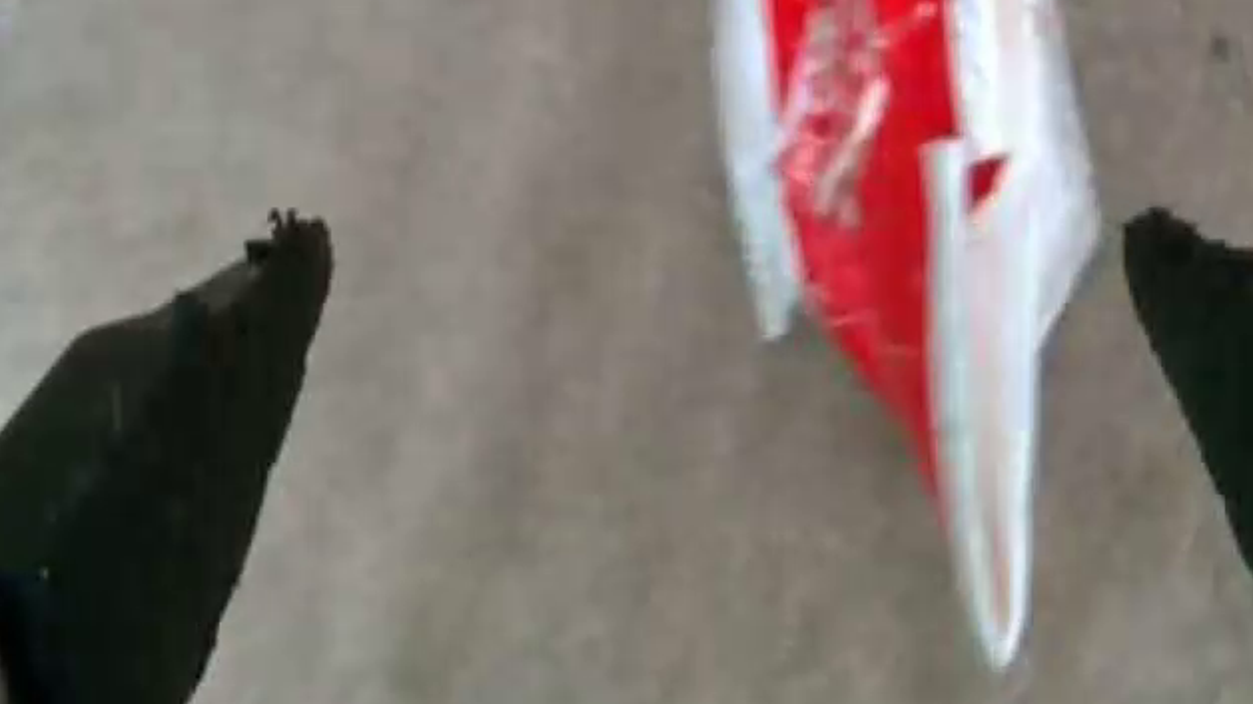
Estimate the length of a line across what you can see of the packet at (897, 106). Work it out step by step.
Actual span: about 8.4 cm
Edges: (722, 135), (1072, 79)
Span in pixels = sqrt((1072 - 722)^2 + (135 - 79)^2) = 354 px
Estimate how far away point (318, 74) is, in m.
0.283
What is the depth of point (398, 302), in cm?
27.6
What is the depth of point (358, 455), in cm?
27.8
